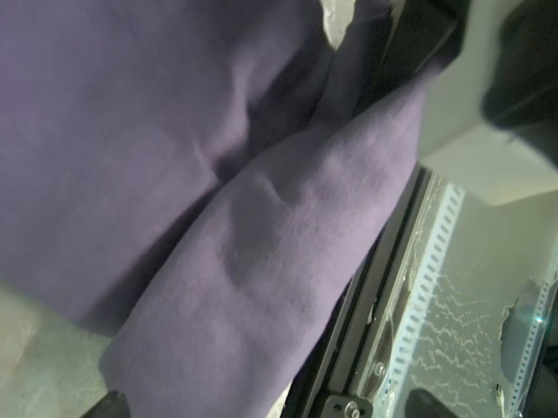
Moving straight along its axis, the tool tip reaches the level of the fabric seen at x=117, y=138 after 3.3 inches.
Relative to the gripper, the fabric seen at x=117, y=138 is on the left.
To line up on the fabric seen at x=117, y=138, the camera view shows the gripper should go up.
